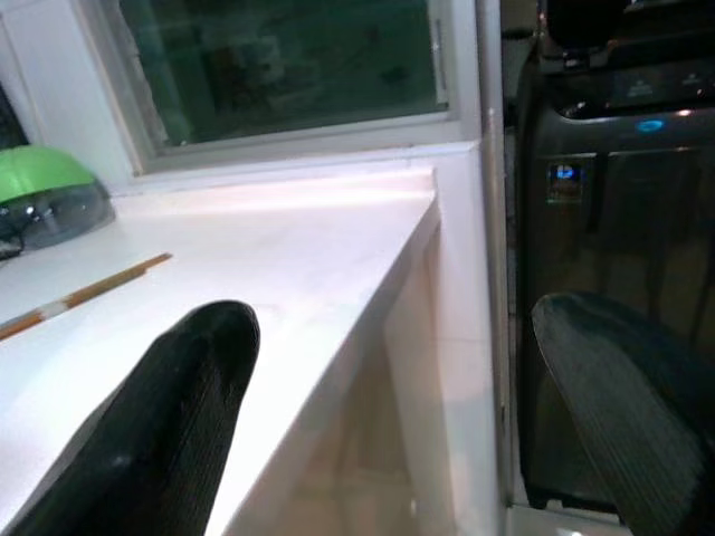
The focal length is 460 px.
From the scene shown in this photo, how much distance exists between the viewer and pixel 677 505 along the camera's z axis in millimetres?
62

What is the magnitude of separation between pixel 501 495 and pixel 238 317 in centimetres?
89.5

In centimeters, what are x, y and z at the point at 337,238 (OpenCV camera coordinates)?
(-2.5, -3.0, 48.6)

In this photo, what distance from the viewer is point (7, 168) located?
0.670m

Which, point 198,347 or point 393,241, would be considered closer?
point 198,347

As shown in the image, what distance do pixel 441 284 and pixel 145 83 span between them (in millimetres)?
569

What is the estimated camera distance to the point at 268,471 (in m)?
0.229

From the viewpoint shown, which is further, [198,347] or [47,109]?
[47,109]

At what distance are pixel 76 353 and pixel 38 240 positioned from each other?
432 millimetres

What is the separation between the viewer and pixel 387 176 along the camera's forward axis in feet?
1.896

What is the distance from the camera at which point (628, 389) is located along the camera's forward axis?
2.74 inches

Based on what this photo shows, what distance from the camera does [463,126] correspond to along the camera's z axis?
1.822ft

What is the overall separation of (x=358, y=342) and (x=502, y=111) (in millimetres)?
417

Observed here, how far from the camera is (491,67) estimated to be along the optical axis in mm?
569

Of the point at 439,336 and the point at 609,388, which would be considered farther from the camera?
the point at 439,336

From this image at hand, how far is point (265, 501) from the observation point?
0.229 meters

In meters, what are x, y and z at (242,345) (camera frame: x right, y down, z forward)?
(-0.023, 0.016, 0.090)
